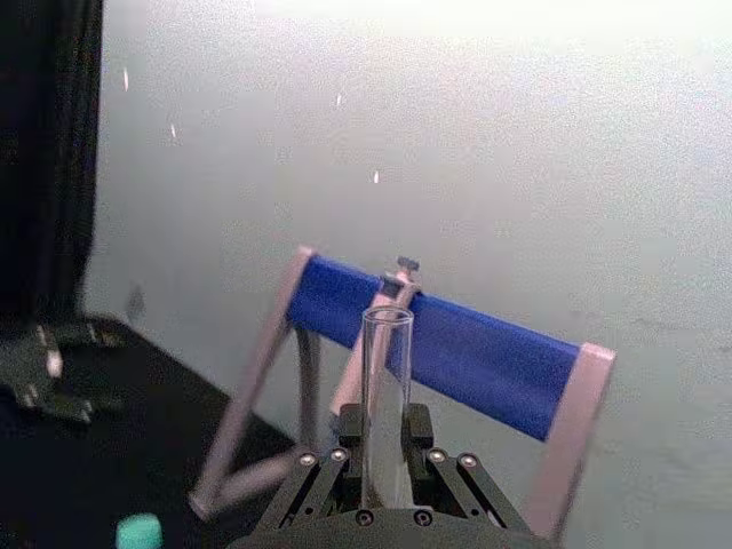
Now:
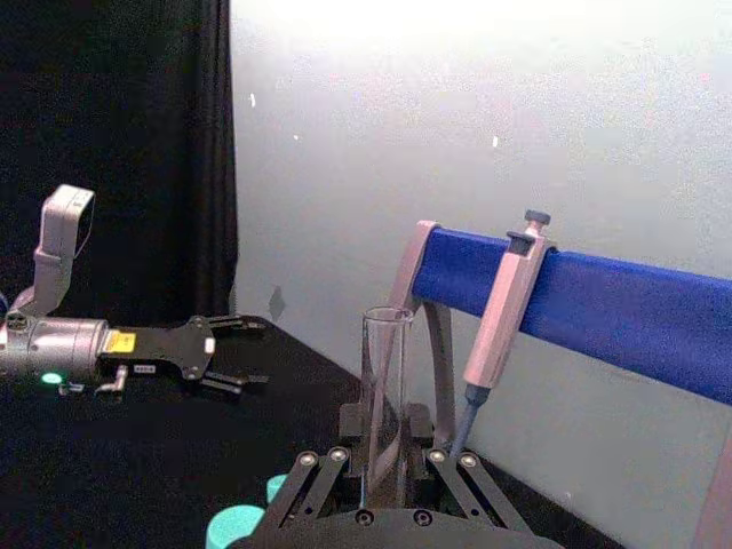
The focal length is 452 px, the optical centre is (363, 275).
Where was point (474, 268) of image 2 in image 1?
[346, 300]
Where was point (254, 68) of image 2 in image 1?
[131, 41]
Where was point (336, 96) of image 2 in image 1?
[223, 94]
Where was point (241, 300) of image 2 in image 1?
[92, 294]
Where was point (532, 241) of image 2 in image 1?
[402, 286]
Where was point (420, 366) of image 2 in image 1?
[288, 384]
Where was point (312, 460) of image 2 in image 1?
on the gripper
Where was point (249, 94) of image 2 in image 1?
[123, 69]
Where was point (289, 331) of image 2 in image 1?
[149, 335]
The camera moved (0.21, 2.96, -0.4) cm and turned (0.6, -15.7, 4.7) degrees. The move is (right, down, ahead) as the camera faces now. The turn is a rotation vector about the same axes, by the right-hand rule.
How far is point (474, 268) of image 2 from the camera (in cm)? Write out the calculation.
Match in image 1: (346, 300)
Lens distortion: small
Corrected for the turn = (346, 300) rotated by (-0.6, 15.7, -4.7) degrees = (474, 302)
Disparity in y = 302 - 268 = 34 px
Pixels from centre = 302 - 275 = 27 px
Depth = (focal length * move down - pixels from centre * move ahead) / disparity = (452 * 2.96 - 27 * (-0.4)) / 34 = (1337.92 - (-10.8)) / 34 = 1348.72 / 34 = 39.7 cm
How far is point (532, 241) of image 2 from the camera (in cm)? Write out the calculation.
Match in image 1: (402, 286)
Lens distortion: small
Corrected for the turn = (402, 286) rotated by (-0.6, 15.7, -4.7) degrees = (534, 283)
Disparity in y = 283 - 241 = 42 px
Pixels from centre = 283 - 275 = 8 px
Depth = (focal length * move down - pixels from centre * move ahead) / disparity = (452 * 2.96 - 8 * (-0.4)) / 42 = (1337.92 - (-3.2)) / 42 = 1341.12 / 42 = 31.9 cm
